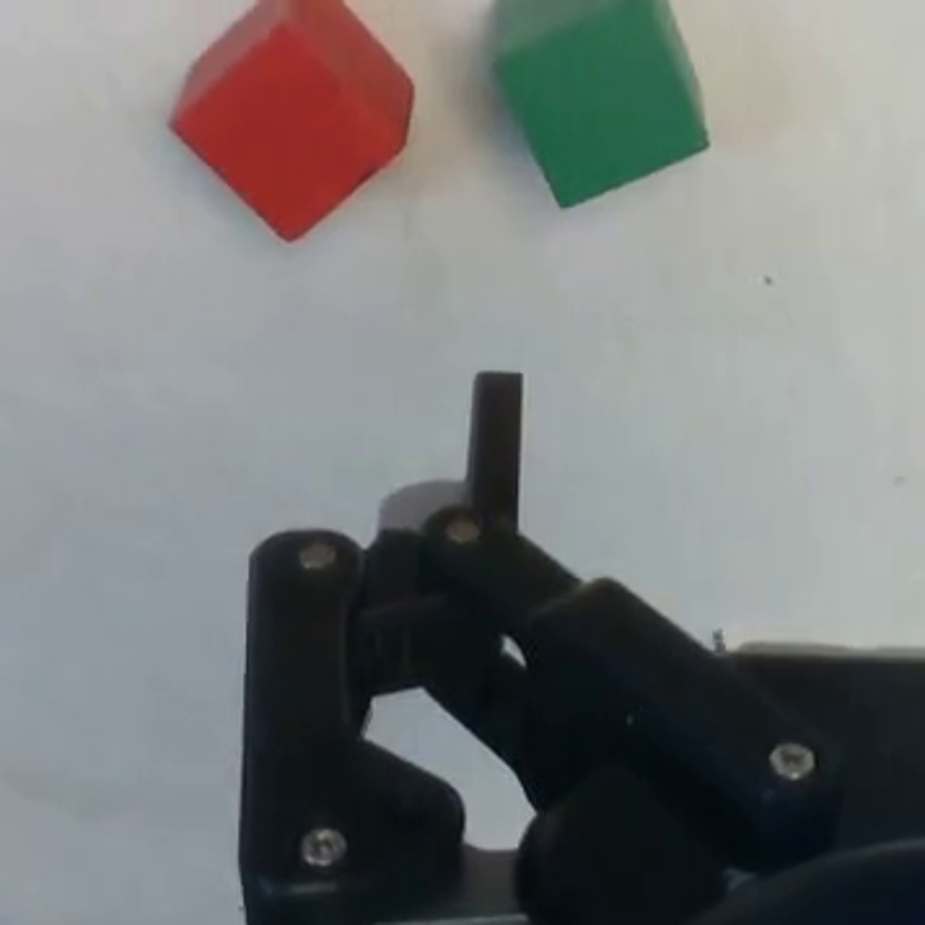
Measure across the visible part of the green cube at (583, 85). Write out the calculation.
Real size: about 5.4 cm
Edges: (509, 113), (686, 47)
Size in pixels = sqrt((686 - 509)^2 + (113 - 47)^2) = 189 px
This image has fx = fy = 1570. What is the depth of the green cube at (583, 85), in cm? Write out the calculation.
Depth = focal length * real size / size in pixels = 1570 * 5.4 / 189 = 44.9 cm
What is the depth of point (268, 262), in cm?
54.2
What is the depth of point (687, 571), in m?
0.63
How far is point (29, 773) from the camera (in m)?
0.70
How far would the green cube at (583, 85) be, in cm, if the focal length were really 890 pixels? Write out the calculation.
Depth = focal length * real size / size in pixels = 890 * 5.4 / 189 = 25.4 cm
